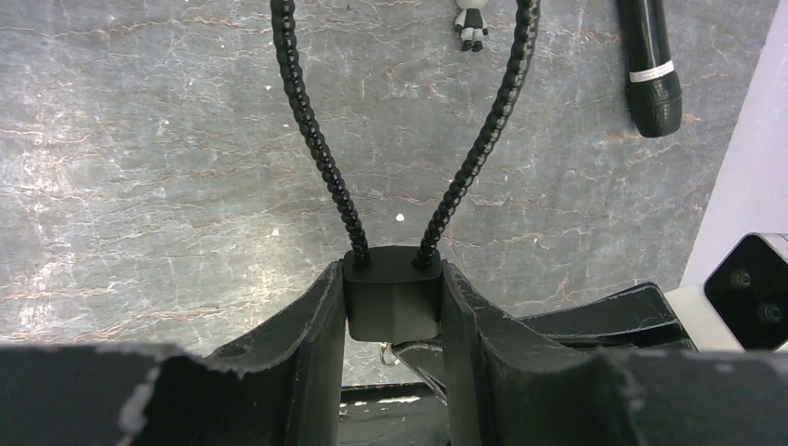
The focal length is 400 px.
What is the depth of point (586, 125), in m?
0.40
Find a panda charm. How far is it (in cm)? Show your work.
Pixel: (468, 23)
Opposite edges: (454, 25), (486, 26)
Size in pixels = sqrt((486 - 454)**2 + (26 - 25)**2) = 32 px
Physical size ~ 2.4 cm
Distance from the camera = focal length * physical size / size in pixels = 400 * 2.4 / 32 = 30.0 cm
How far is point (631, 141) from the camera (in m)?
0.44
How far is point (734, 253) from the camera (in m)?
0.18
